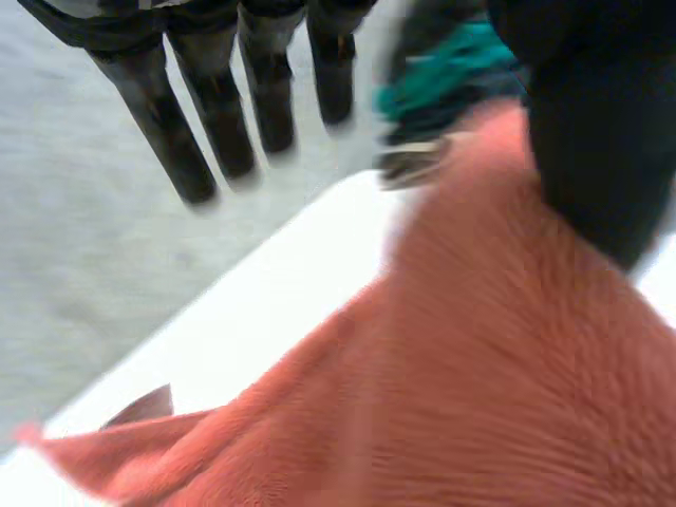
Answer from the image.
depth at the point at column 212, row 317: 0.638 m.
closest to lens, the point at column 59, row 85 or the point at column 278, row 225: The point at column 59, row 85.
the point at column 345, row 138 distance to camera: 0.974 m.
